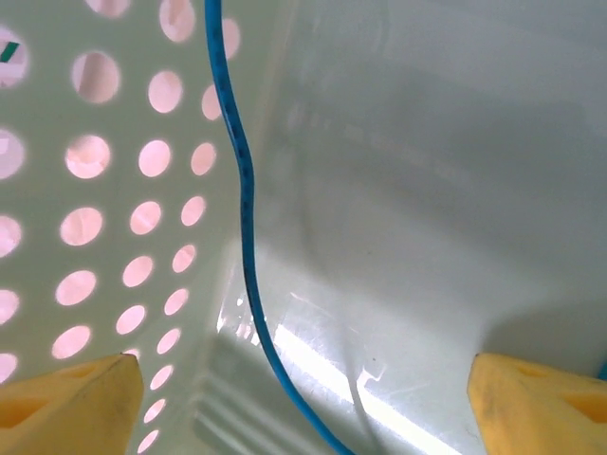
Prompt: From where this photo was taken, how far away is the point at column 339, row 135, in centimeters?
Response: 10.0 centimeters

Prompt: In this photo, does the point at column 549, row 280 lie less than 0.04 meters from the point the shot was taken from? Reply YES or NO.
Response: NO

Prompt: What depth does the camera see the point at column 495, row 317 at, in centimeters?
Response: 9.0 centimeters

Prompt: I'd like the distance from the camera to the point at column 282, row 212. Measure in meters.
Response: 0.112 meters

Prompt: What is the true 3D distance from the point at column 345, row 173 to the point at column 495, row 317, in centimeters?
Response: 5.2 centimeters

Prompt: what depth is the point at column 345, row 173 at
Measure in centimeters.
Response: 10.1 centimeters

